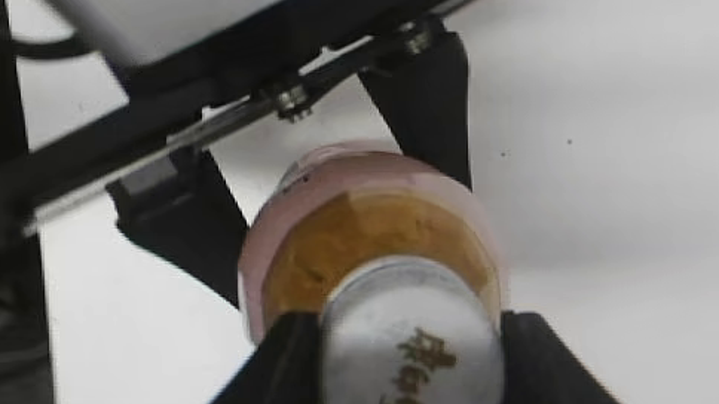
Tell the distance of the fingers tips to the cap at pixel column 412, row 383. Give it in meters.
0.025 m
